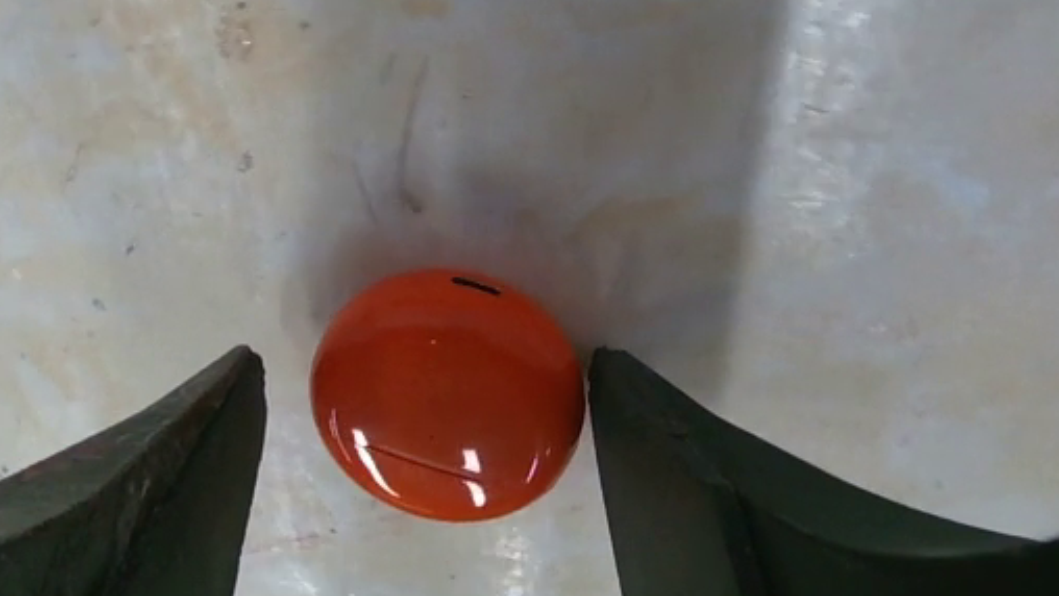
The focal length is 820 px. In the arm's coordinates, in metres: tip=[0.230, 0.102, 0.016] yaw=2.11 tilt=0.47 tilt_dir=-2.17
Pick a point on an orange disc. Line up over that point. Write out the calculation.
Orange disc: pixel (447, 384)
Where the gripper would land: (434, 361)
Error right in the image ≈ 0.005 m
Error up in the image ≈ 0.002 m
Image right, in the arm's axes = (cos(yaw), sin(yaw)) = (cos(2.11), sin(2.11)) = (-0.513, 0.858)
Image up, in the arm's axes = (-sin(yaw), cos(yaw)) = (-0.858, -0.513)
Move = error right * image right + error up * image up = 0.005 * (-0.513, 0.858) + 0.002 * (-0.858, -0.513) = (-0.004, 0.003) m
Target = tip + move = (0.230, 0.102) + (-0.004, 0.003) = (0.226, 0.105) m
Length of the move = sqrt((-0.004)^2 + 0.003^2) = 0.005 m
Lined up before moving (within 0.02 m)? 0.005 < 0.02, so yes
